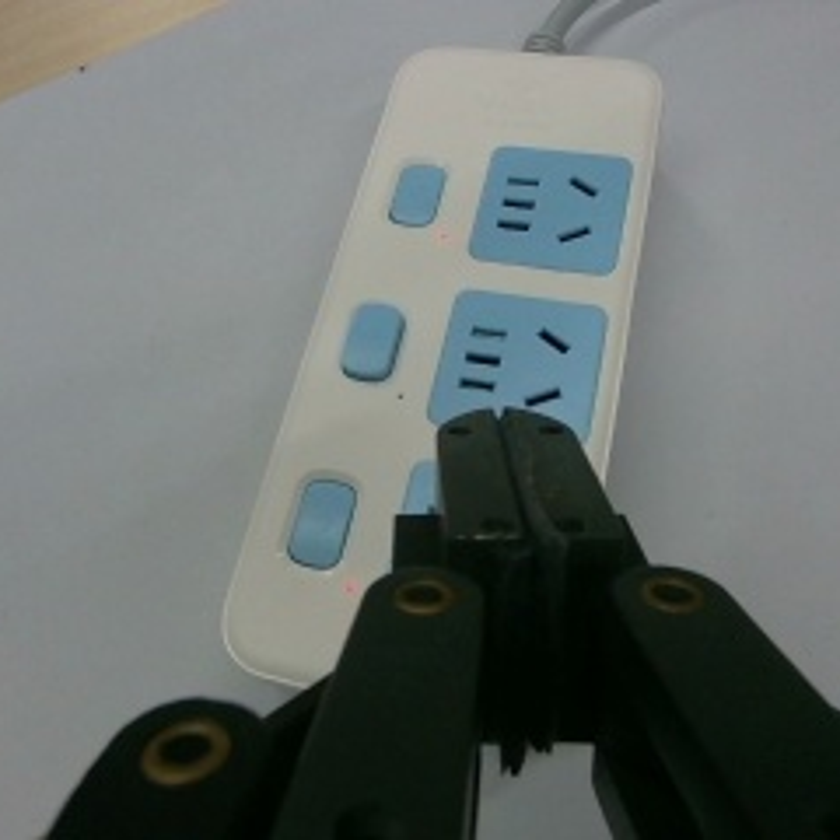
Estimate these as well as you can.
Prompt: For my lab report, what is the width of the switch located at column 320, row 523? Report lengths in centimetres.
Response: 1.2 centimetres.

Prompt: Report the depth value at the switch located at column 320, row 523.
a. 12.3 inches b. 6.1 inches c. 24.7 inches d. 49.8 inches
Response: b

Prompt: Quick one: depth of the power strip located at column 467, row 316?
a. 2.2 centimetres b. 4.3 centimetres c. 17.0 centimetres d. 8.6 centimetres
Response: c

